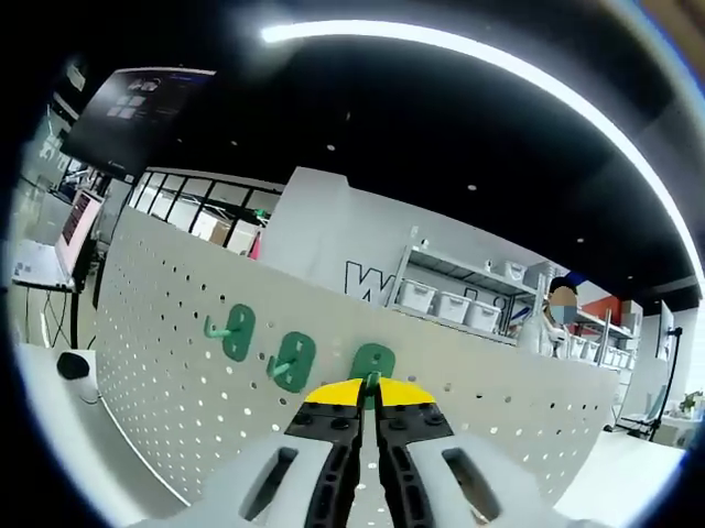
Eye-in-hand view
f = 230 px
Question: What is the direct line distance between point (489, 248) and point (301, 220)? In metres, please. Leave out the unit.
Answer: 2.398

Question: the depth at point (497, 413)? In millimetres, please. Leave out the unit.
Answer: 124

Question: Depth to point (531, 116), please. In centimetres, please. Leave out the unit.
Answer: 122.3

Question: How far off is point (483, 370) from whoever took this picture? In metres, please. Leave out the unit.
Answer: 0.132

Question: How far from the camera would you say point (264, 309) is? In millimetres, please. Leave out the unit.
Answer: 153

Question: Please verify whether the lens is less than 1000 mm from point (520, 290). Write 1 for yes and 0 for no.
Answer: 0

